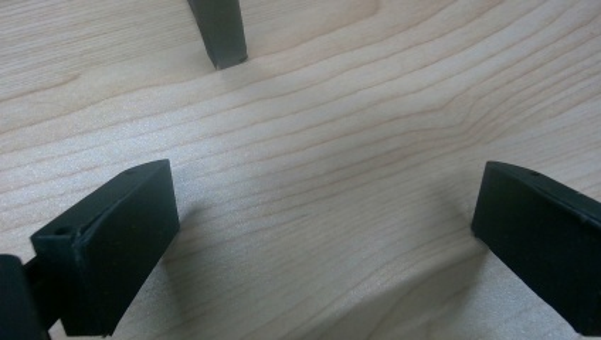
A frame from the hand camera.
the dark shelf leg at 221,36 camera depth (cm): 12.3
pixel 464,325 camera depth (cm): 9.6
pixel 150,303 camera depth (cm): 9.9
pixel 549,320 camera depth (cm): 9.7
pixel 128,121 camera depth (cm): 12.7
